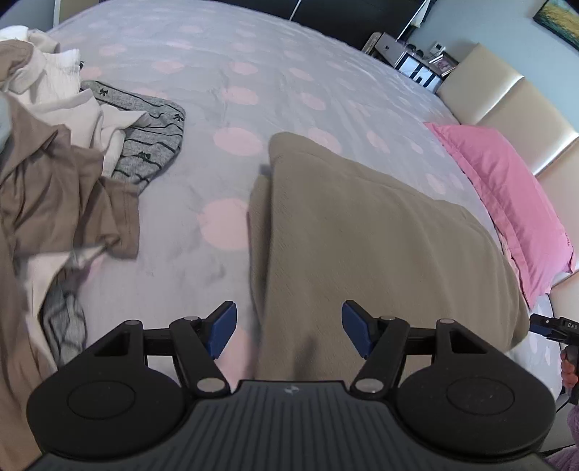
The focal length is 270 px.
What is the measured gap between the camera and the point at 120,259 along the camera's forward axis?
22.7 cm

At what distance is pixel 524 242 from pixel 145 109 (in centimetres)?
100.8

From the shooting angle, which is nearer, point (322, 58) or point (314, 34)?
point (322, 58)

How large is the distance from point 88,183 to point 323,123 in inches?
18.03

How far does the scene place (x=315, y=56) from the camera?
2.559 ft

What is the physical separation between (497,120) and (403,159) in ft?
3.341

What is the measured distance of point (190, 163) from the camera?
321 millimetres

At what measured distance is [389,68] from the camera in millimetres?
1202

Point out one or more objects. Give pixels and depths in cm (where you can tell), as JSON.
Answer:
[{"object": "beige fleece garment", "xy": [380, 232]}, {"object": "bed", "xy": [216, 73], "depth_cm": 47.7}, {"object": "headboard", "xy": [507, 98]}, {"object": "pink pillow", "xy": [507, 188], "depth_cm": 67.4}]

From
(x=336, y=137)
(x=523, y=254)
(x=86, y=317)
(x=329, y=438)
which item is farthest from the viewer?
(x=523, y=254)

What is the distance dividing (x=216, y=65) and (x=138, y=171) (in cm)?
39.6

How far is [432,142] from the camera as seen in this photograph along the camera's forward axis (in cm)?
78.8

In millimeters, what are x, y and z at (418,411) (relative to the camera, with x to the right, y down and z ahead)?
(29, 38, 48)

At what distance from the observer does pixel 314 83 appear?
63.0 cm

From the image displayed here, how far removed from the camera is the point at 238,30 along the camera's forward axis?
0.674m

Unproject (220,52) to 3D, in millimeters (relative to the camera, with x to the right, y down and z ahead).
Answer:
(-177, -484, 542)

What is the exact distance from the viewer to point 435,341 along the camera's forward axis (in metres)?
0.083

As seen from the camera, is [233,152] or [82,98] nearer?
[82,98]
